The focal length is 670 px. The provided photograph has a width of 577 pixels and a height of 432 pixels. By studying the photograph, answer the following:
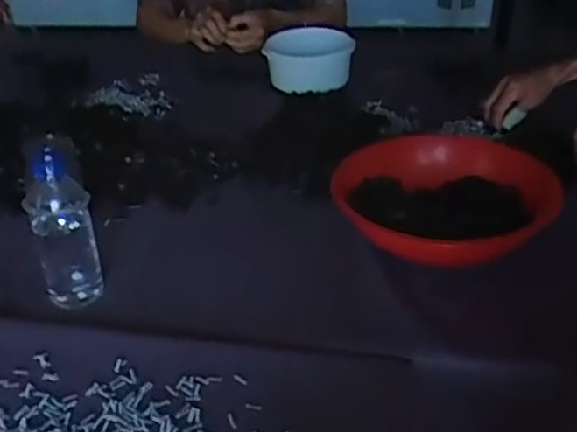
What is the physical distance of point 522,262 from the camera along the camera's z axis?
2.486 ft

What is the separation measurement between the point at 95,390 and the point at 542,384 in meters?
0.411

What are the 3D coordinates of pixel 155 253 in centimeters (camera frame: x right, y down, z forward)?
(-18.8, 5.3, 95.2)

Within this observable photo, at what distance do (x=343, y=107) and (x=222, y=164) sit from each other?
0.241 meters

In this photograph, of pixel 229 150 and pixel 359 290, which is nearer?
pixel 359 290

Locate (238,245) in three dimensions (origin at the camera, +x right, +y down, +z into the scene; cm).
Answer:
(-6.8, 4.0, 91.8)

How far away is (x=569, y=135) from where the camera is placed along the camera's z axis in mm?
1076

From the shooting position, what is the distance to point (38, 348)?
652mm

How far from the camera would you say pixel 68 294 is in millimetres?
752

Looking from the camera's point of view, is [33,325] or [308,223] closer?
[33,325]

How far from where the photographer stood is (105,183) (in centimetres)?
91.8

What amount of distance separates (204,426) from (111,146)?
51.5 cm

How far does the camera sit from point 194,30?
1382 millimetres

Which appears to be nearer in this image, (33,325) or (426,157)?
(33,325)

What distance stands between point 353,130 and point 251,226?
244 mm

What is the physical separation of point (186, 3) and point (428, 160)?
0.879 m

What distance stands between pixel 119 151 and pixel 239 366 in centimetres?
42.3

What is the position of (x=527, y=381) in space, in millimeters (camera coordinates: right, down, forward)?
(225, 156, 630)

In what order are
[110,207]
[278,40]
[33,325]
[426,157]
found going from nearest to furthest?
[33,325] < [426,157] < [110,207] < [278,40]

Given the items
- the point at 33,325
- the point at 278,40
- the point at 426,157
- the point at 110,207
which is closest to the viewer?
the point at 33,325

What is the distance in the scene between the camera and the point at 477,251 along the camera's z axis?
684 millimetres

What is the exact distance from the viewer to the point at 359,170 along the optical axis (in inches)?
33.44

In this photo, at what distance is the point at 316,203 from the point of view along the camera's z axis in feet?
2.908
